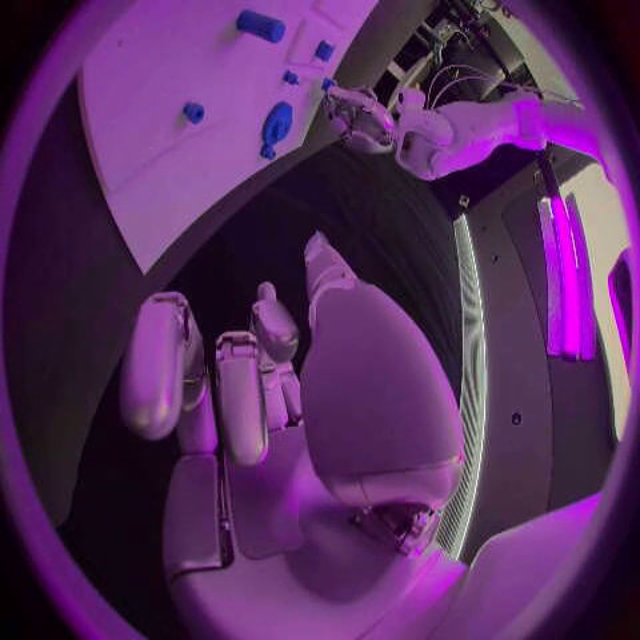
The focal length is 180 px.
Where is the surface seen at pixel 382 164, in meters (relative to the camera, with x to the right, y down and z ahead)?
(0.587, -1.088, 1.284)

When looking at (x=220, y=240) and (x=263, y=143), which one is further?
(x=220, y=240)

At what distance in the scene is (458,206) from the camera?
6.578 ft

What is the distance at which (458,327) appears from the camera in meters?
1.246

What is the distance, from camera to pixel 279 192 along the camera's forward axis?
410mm

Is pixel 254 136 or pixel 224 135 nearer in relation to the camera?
pixel 224 135

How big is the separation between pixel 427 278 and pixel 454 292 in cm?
53.6

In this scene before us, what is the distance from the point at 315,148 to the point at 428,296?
102.3cm

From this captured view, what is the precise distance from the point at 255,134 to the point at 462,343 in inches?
68.37

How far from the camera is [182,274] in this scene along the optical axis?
240 millimetres

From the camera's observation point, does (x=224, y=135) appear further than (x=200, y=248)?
No

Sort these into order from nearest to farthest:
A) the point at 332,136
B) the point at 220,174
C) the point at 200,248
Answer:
the point at 220,174
the point at 200,248
the point at 332,136

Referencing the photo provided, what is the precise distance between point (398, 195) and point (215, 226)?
1465mm

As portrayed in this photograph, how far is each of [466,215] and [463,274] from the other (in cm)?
113.3

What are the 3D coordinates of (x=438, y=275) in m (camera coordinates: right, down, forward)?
(1.002, -0.291, 1.243)

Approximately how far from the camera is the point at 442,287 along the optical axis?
1.233 m

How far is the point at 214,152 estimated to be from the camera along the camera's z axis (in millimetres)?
151

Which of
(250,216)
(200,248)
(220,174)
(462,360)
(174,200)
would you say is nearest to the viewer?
(174,200)

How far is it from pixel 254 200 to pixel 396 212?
1.134 meters

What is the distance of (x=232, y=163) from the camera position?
0.196 metres

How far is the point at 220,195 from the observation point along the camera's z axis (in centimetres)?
22.0

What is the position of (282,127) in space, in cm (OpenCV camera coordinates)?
(-4.8, -22.8, 20.5)

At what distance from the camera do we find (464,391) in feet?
3.497
